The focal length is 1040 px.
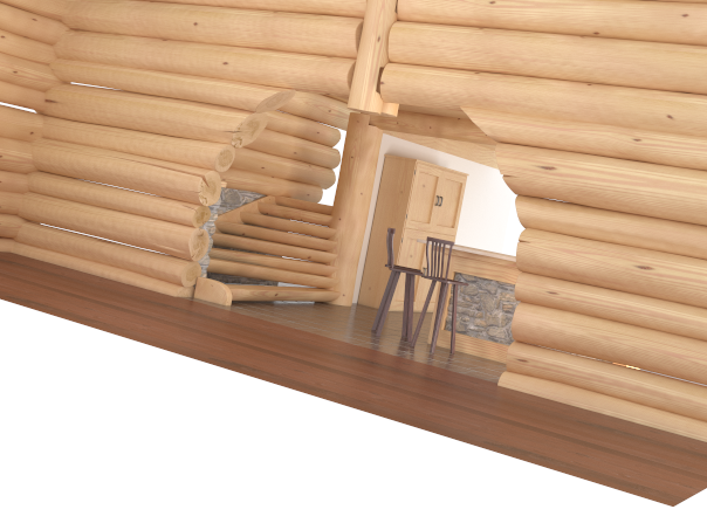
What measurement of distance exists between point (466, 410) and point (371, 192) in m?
7.48

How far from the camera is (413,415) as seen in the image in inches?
320

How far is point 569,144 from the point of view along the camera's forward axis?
10413 millimetres

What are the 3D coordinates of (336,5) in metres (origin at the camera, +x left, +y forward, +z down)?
(0.20, 12.05, -3.04)

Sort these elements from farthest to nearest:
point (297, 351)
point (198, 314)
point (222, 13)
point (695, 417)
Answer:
point (222, 13), point (198, 314), point (297, 351), point (695, 417)

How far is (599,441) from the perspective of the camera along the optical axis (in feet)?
27.8

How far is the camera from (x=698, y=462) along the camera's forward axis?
8.33 meters

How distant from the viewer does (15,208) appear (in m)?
14.5

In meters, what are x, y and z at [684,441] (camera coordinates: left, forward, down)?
(-2.94, 9.20, 1.57)

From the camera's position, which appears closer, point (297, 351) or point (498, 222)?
point (297, 351)

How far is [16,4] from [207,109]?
3.11m

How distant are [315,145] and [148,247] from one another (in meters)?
4.34

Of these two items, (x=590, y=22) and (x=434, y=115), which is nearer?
(x=590, y=22)

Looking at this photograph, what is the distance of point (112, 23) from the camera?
13912mm

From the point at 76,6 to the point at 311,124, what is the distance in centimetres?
414

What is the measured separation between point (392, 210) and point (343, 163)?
1141 millimetres

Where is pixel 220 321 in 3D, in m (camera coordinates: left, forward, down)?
(1.46, 11.51, 0.61)

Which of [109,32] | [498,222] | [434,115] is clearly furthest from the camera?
[498,222]

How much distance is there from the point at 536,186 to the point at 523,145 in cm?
56

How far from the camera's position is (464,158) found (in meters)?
18.6

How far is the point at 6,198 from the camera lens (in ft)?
47.1

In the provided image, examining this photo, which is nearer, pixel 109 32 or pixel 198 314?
pixel 198 314

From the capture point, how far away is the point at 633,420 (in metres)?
9.77
